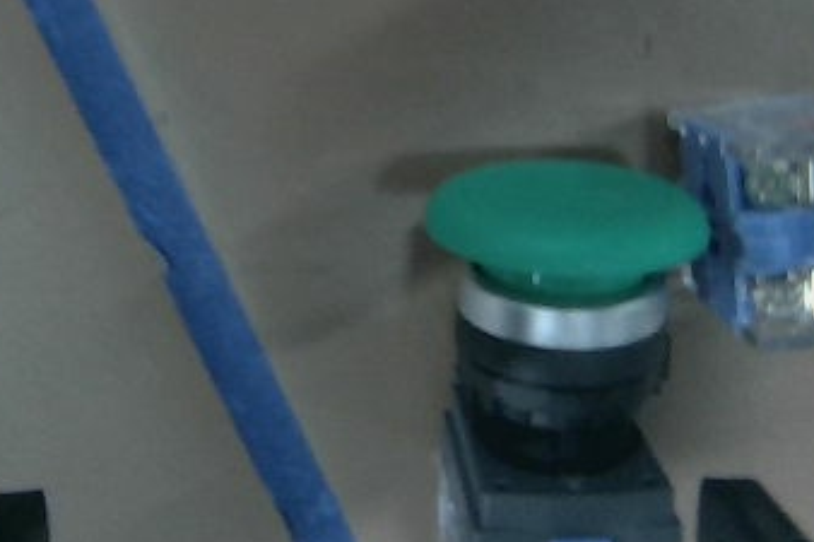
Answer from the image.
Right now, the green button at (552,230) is 5.0 cm from the gripper tips.
